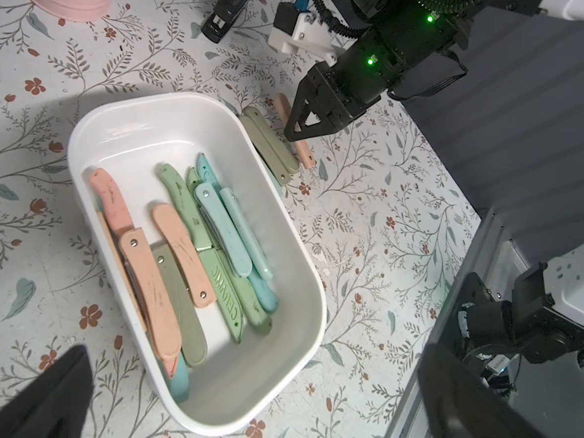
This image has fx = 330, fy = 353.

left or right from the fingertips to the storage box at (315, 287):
right
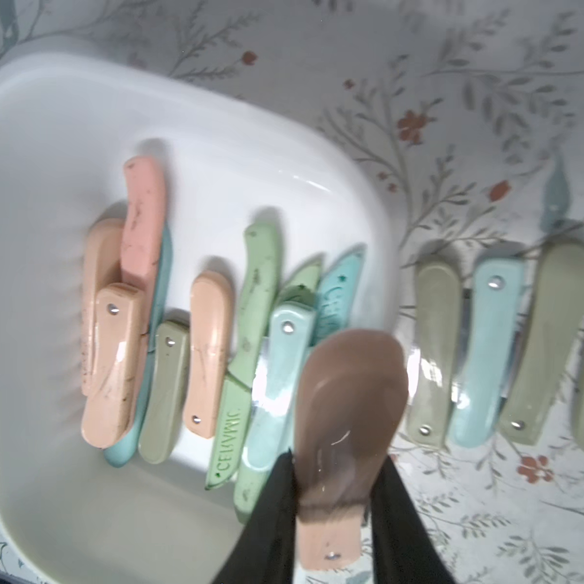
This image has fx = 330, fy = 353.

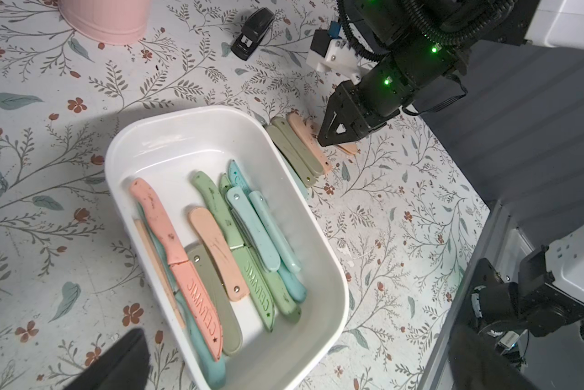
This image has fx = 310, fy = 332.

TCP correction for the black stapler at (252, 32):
66 mm left, then 51 mm up
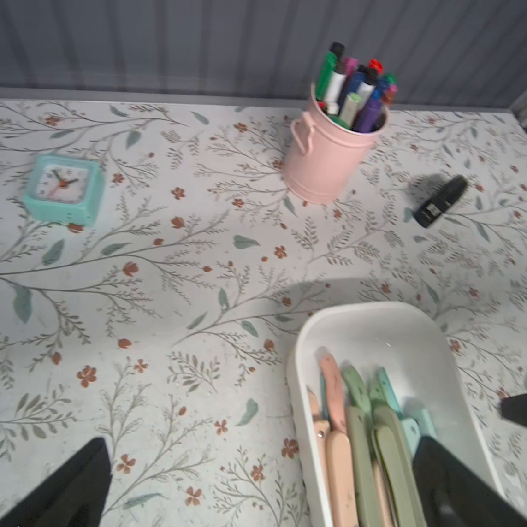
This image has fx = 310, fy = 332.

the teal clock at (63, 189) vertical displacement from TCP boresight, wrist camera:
19 mm up
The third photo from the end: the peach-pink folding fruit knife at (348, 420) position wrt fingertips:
2 mm right, then 31 mm up, then 10 mm back
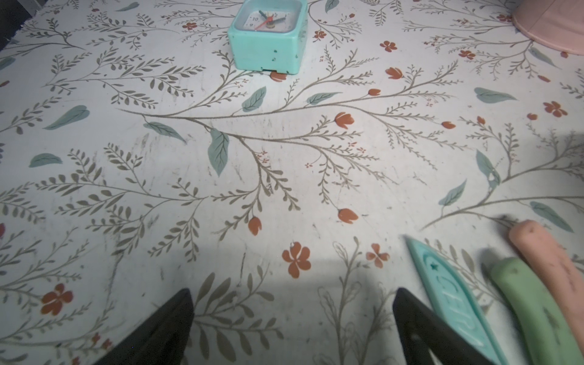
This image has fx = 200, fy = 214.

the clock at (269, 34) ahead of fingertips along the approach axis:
130 mm
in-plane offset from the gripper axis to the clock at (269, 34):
18 mm left, then 113 mm up
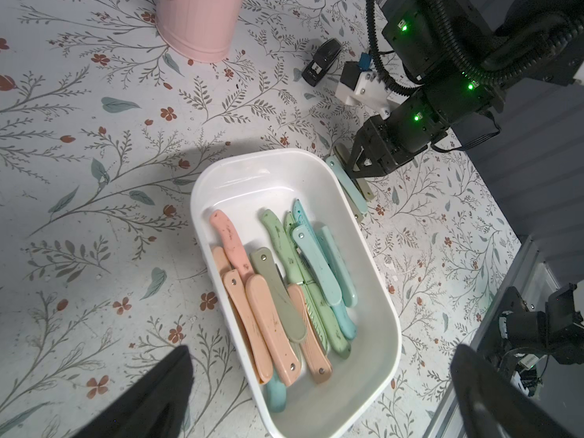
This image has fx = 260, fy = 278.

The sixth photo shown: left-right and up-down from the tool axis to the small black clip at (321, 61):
2 mm right, then 93 mm up
